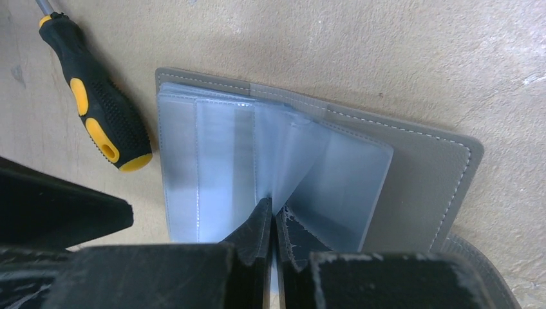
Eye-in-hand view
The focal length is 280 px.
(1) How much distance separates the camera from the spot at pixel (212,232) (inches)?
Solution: 6.4
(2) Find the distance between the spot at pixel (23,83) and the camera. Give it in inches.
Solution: 8.8
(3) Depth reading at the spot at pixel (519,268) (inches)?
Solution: 4.6
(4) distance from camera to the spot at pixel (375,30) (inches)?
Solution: 4.3
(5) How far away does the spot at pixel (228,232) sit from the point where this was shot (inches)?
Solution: 6.4
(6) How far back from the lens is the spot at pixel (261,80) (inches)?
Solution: 5.4
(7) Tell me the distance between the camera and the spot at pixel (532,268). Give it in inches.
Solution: 4.5
